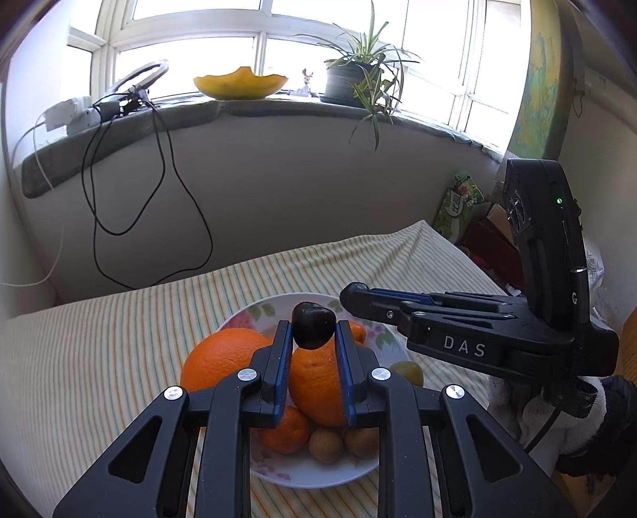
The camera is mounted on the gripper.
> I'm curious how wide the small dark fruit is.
Close to 21 millimetres.
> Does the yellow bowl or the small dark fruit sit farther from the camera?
The yellow bowl.
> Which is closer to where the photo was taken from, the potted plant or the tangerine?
The tangerine is the nearer one.
